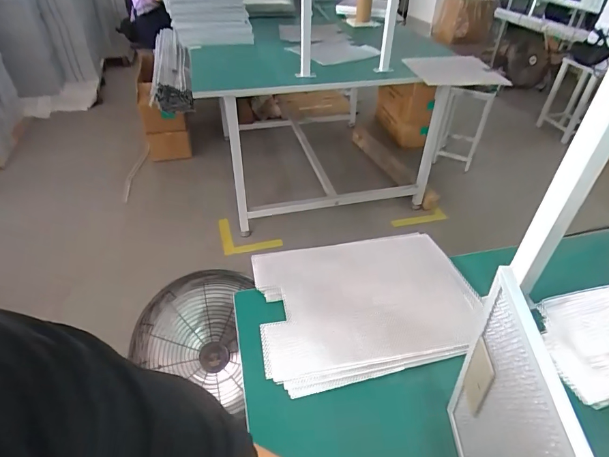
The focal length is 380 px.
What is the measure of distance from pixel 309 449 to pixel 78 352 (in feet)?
1.11

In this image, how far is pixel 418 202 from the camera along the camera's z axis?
190.2 cm

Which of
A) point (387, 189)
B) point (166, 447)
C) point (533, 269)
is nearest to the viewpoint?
point (166, 447)

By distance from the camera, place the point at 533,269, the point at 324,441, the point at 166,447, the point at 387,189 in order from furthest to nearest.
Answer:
the point at 387,189
the point at 533,269
the point at 324,441
the point at 166,447

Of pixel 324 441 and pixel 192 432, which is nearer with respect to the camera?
pixel 192 432

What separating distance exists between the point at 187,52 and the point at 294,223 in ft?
2.86

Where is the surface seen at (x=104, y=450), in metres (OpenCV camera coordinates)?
(-0.121, 0.134, 0.232)

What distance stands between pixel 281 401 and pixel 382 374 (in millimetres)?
140

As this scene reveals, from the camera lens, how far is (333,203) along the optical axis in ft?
6.08

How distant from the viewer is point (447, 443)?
0.47 meters

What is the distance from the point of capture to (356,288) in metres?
0.63

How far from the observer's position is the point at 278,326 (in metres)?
0.57

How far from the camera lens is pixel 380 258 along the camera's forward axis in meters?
0.68

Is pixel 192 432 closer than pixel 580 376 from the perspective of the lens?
Yes

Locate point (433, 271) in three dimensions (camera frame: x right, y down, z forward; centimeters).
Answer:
(22.2, 7.5, 66.1)

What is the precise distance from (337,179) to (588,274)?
51.10 inches

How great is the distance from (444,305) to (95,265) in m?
1.91

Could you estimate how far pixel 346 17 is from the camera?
1.80 metres

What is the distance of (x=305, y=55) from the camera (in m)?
1.57

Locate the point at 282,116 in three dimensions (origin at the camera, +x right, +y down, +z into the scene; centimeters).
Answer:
(-14.1, -72.3, 247.4)

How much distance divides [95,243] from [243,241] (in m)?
0.88

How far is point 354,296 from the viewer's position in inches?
24.20

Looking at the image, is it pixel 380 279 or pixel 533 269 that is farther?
pixel 380 279
